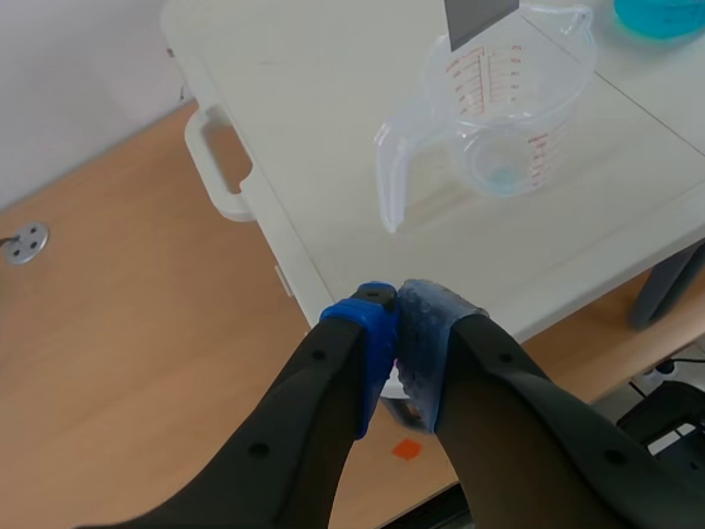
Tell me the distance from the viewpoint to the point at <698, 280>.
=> 19.0in
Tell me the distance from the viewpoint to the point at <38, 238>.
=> 29.5in
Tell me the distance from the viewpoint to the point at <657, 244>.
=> 11.7in
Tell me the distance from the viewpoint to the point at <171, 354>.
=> 23.4in
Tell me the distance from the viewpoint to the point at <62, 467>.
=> 21.9in
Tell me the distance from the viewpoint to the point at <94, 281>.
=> 26.8in
